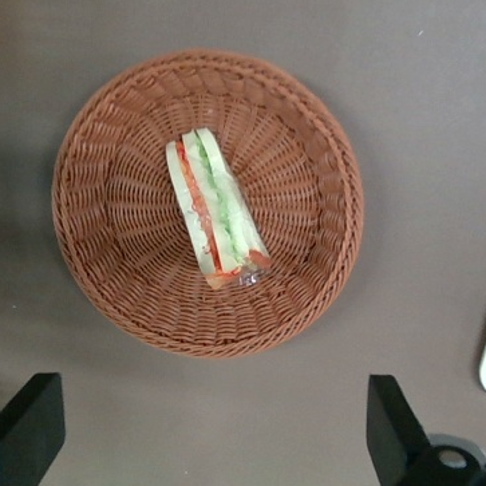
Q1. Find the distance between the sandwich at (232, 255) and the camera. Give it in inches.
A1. 17.9 inches.

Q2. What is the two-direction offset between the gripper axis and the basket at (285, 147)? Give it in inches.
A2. Right 1.6 inches, then up 2.4 inches.

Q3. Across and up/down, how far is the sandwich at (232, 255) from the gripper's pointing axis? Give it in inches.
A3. Left 0.3 inches, then down 1.2 inches.

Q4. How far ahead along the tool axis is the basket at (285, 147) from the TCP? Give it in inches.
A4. 13.9 inches.

